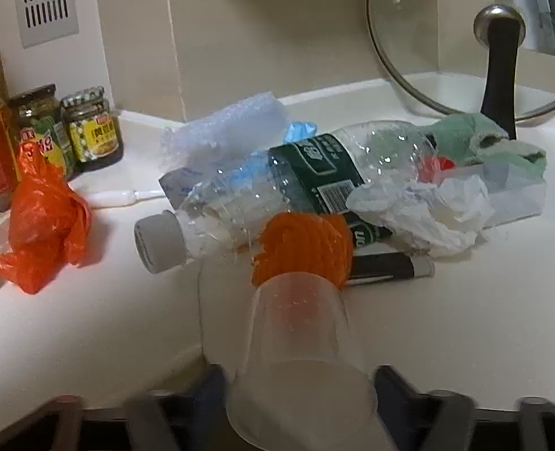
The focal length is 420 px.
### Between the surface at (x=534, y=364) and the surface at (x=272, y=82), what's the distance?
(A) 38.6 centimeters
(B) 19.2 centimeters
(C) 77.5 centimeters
A

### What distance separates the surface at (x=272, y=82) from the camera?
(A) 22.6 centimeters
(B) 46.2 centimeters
B

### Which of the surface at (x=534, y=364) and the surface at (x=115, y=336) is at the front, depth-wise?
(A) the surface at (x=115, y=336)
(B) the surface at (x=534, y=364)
B

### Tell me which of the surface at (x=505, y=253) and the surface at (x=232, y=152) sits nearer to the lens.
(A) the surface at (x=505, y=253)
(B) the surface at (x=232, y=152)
A

